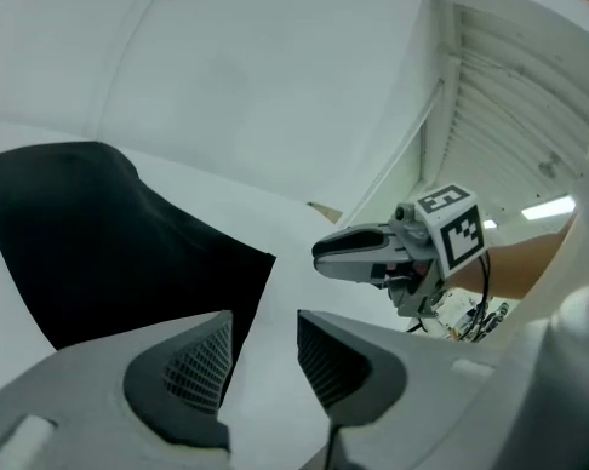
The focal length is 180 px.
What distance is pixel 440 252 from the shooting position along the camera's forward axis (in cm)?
15.6

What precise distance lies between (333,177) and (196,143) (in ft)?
2.87

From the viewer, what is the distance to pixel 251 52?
380 millimetres

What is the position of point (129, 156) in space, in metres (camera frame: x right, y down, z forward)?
(-0.380, -0.178, 0.300)

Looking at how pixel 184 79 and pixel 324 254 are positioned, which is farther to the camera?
pixel 184 79

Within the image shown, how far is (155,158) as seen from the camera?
370mm

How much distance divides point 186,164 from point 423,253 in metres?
0.63

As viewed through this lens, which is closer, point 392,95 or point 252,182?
point 252,182

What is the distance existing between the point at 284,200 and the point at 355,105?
0.66 m

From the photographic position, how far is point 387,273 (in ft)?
0.64

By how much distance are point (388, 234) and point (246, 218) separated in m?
0.31

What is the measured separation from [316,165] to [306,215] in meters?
0.39

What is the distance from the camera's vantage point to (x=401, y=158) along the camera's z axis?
2.18 metres

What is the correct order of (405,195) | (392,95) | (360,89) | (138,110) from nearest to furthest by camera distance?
1. (138,110)
2. (360,89)
3. (392,95)
4. (405,195)

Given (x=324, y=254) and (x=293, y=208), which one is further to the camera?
(x=293, y=208)

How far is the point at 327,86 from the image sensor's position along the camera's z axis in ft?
2.07

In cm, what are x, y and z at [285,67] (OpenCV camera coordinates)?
(-1.5, -56.4, 47.4)

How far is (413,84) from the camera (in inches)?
39.85

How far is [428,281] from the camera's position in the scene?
0.563 feet

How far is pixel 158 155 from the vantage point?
1.384ft

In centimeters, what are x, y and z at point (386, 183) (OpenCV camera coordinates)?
(126.2, -68.4, 234.2)

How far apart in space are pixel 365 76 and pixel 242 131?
70.4 centimetres

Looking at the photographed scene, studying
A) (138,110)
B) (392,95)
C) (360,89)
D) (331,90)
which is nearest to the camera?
(138,110)
